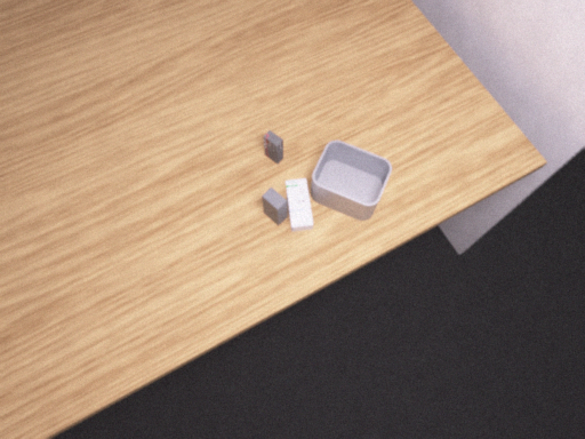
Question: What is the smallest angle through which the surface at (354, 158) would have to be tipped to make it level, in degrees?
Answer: 90

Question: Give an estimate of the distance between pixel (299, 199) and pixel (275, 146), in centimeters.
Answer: 11.9

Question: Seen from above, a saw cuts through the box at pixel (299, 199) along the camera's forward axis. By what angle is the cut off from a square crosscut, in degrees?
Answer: 83

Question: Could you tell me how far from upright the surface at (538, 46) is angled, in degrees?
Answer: 0

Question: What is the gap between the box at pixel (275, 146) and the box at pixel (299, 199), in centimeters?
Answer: 5.5

